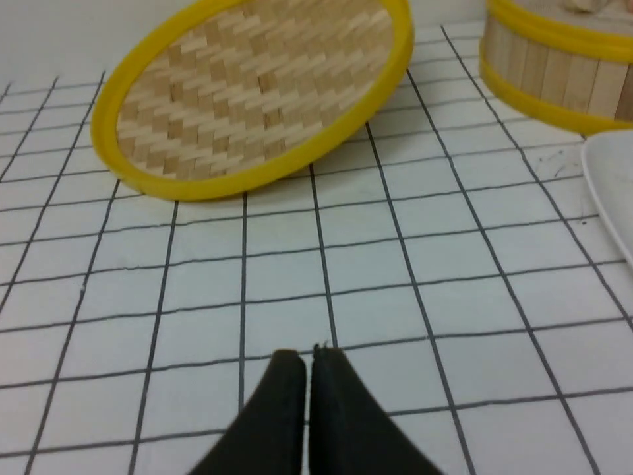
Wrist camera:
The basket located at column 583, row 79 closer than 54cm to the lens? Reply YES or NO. YES
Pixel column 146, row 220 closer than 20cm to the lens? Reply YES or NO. NO
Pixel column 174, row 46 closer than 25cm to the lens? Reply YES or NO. NO
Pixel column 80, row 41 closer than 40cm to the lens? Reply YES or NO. NO
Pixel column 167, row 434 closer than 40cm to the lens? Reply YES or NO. YES
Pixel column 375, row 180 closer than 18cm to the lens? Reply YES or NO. NO
